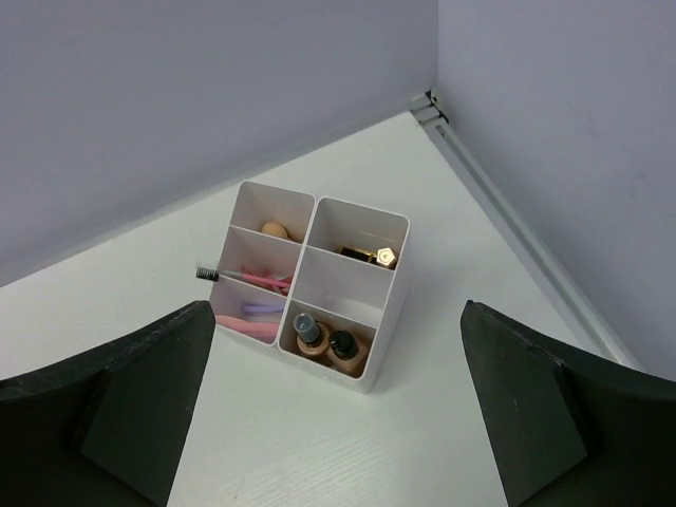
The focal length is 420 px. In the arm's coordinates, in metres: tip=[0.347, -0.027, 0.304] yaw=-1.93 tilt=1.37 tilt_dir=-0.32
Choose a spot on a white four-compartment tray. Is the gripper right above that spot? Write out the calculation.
White four-compartment tray: pixel (355, 296)
Where the gripper would land: (401, 422)
Error right in the picture: about -0.041 m
Error up in the picture: about 0.134 m
Picture right, in the arm's axes = (cos(yaw), sin(yaw)) = (cos(-1.93), sin(-1.93)) = (-0.352, -0.936)
Picture up, in the arm's axes = (-sin(yaw), cos(yaw)) = (0.936, -0.352)
Move = error right * picture right + error up * picture up = -0.041 * (-0.352, -0.936) + 0.134 * (0.936, -0.352) = (0.140, -0.009) m
New position = tip + move = (0.347, -0.027) + (0.140, -0.009) = (0.487, -0.036) m
Length of the move = sqrt(0.140^2 + (-0.009)^2) = 0.140 m
Lined up (within 0.02 m)? 0.140 >= 0.02, so no
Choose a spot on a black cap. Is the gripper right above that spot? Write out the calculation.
Black cap: pixel (343, 343)
Where the gripper would land: (401, 422)
Error right in the picture: about -0.040 m
Error up in the picture: about 0.056 m
Picture right, in the arm's axes = (cos(yaw), sin(yaw)) = (cos(-1.93), sin(-1.93)) = (-0.352, -0.936)
Picture up, in the arm's axes = (-sin(yaw), cos(yaw)) = (0.936, -0.352)
Move = error right * picture right + error up * picture up = -0.040 * (-0.352, -0.936) + 0.056 * (0.936, -0.352) = (0.066, 0.018) m
New position = tip + move = (0.347, -0.027) + (0.066, 0.018) = (0.413, -0.009) m
Length of the move = sqrt(0.066^2 + 0.018^2) = 0.068 m
Lined up (within 0.02 m)? 0.068 >= 0.02, so no
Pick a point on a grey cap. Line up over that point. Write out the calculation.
Grey cap: pixel (306, 326)
Where the gripper would land: (401, 422)
Error right in the picture: about -0.075 m
Error up in the picture: about 0.074 m
Picture right, in the arm's axes = (cos(yaw), sin(yaw)) = (cos(-1.93), sin(-1.93)) = (-0.352, -0.936)
Picture up, in the arm's axes = (-sin(yaw), cos(yaw)) = (0.936, -0.352)
Move = error right * picture right + error up * picture up = -0.075 * (-0.352, -0.936) + 0.074 * (0.936, -0.352) = (0.096, 0.044) m
New position = tip + move = (0.347, -0.027) + (0.096, 0.044) = (0.443, 0.017) m
Length of the move = sqrt(0.096^2 + 0.044^2) = 0.106 m
Already lined up (within 0.02 m)? 0.106 >= 0.02, so no
